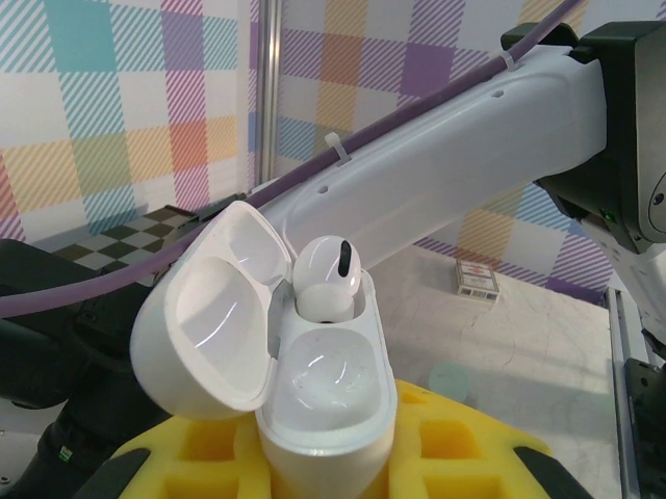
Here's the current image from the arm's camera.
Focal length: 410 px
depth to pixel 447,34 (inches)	27.2
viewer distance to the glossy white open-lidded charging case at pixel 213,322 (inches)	2.4
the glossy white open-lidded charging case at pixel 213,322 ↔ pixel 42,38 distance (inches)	24.8
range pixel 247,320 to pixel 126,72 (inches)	27.0
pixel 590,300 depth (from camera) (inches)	28.3
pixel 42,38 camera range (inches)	20.0
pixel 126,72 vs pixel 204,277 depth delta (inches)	21.8
